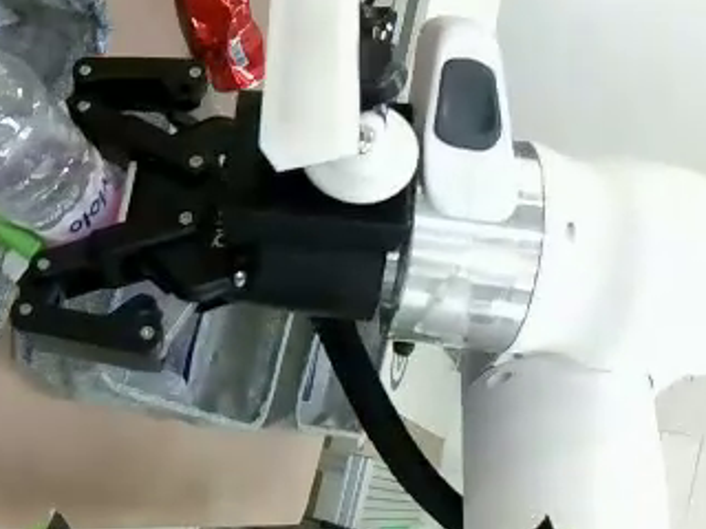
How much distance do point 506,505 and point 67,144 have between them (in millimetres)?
231

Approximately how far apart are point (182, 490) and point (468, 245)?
0.59 metres

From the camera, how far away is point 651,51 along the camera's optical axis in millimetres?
2352

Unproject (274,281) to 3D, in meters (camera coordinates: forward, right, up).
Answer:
(0.295, -0.029, -0.006)

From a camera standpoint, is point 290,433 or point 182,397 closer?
point 182,397

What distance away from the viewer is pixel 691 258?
0.29 meters

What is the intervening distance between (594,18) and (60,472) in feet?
7.12

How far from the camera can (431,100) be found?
270 millimetres

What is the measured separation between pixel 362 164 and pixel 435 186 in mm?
34

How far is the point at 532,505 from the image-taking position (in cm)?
32.1

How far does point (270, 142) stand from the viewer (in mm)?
219

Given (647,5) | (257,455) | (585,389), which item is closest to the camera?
(585,389)

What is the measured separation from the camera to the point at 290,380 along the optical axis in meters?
0.82

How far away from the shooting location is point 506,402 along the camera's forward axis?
0.33 m

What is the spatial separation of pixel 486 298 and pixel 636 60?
238.5 cm

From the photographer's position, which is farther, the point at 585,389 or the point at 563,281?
the point at 585,389

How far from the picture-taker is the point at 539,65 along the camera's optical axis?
8.533ft

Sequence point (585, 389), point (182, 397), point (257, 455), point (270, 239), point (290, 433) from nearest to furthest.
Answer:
1. point (270, 239)
2. point (585, 389)
3. point (182, 397)
4. point (257, 455)
5. point (290, 433)

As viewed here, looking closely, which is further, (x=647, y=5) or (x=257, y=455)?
(x=647, y=5)

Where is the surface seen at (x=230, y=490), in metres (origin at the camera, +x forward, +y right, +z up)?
(0.894, -0.139, -0.261)

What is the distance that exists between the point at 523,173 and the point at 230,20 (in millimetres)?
433

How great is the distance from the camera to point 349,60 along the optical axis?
225mm

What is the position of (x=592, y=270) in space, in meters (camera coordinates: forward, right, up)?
(0.294, 0.090, -0.001)
